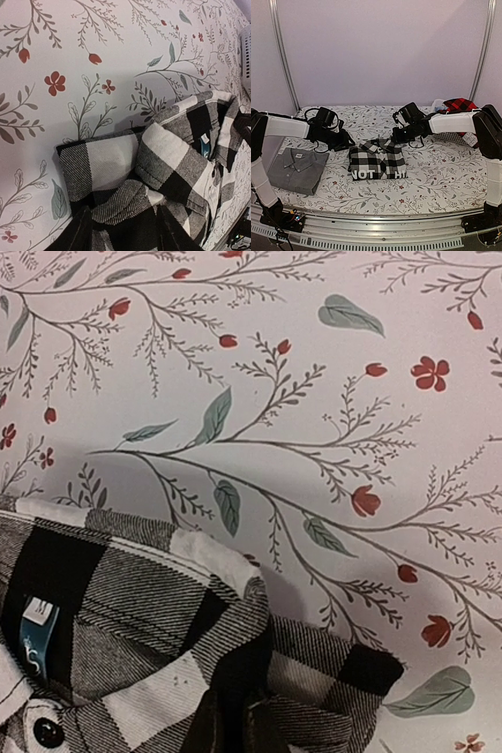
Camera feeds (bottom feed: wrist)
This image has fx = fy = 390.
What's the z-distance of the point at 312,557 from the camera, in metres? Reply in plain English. Relative to the camera, the point at 312,557 sits at a depth of 0.15 metres.
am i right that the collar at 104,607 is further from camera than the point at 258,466 No
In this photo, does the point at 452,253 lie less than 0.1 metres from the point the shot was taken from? No
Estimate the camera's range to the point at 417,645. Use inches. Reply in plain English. From the viewpoint of this photo, the point at 417,645 is 5 inches away.
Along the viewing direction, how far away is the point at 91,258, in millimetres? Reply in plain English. The point at 91,258 sits 223 millimetres from the camera.
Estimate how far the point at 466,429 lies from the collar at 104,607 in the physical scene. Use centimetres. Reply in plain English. The vector from the collar at 104,607 to the point at 466,429 has a length of 15 centimetres.
